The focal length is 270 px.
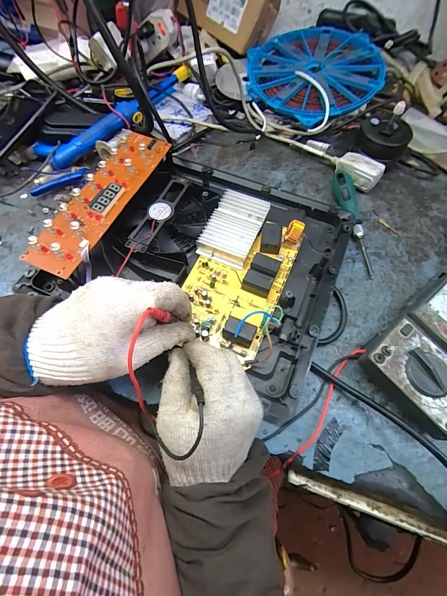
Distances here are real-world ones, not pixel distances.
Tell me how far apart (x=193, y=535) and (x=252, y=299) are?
23.9 cm

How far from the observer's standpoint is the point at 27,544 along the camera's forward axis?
5.07 inches

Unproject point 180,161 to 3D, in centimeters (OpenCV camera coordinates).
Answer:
(-7.3, -23.1, 46.2)

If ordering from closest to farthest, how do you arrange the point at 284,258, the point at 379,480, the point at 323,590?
the point at 379,480
the point at 284,258
the point at 323,590

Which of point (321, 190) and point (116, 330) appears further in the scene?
point (321, 190)

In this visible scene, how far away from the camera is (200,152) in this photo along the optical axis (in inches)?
19.94

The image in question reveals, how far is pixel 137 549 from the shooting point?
0.615 feet

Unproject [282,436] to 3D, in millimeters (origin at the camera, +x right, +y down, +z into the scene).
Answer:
(65, 154, 303)

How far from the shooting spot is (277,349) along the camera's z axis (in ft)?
1.080

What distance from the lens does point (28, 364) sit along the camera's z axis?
0.220 m

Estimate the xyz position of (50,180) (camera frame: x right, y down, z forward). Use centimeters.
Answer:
(-28.4, -19.3, 44.9)

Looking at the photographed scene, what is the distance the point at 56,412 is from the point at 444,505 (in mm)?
384

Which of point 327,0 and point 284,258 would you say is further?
point 327,0

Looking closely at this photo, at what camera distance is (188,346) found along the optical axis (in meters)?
0.259

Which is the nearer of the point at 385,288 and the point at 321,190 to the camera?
the point at 385,288

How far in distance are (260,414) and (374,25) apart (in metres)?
0.746

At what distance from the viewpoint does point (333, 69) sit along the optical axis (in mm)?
501

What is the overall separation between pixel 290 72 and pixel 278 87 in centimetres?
3.8

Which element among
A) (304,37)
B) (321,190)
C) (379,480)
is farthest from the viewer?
(304,37)

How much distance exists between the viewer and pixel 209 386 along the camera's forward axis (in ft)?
0.728

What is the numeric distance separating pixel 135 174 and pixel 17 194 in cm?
21.9

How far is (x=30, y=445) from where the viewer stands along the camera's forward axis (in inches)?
7.41

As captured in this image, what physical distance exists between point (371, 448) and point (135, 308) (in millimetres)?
290
